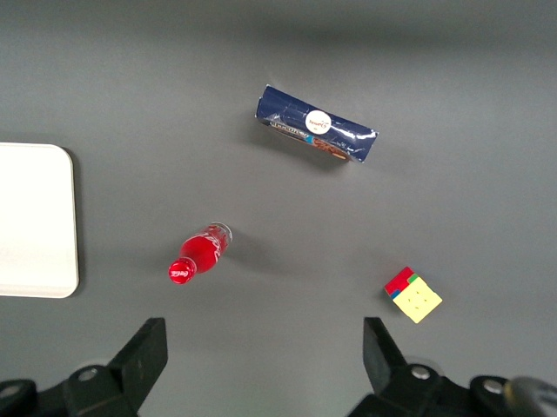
Question: i need the depth for the bottle located at (198, 254)
a. 32.2 in b. 5.0 in c. 17.3 in d. 9.3 in
Answer: c

Question: How should I move, left or right, to get my gripper in line with the bottle located at (198, 254)?
a. right b. left
Answer: b

